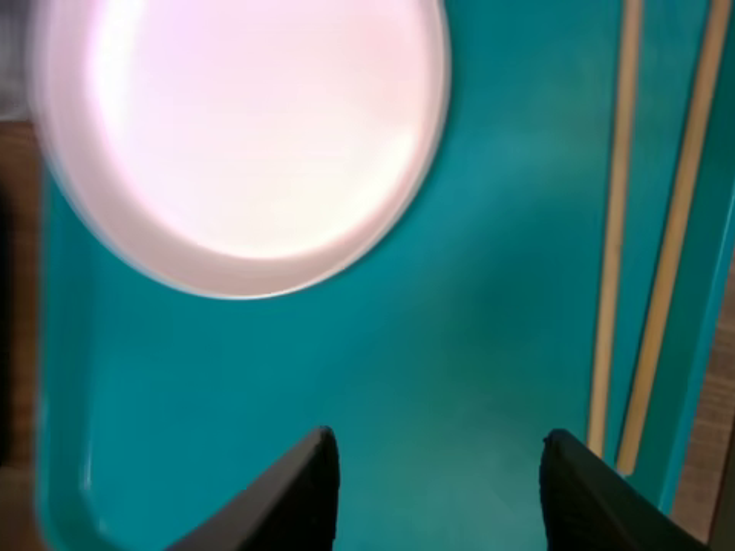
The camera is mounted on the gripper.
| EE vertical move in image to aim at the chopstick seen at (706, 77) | up |
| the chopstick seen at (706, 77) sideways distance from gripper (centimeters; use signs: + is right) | 10.0 |
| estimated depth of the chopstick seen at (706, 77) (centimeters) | 18.6 |
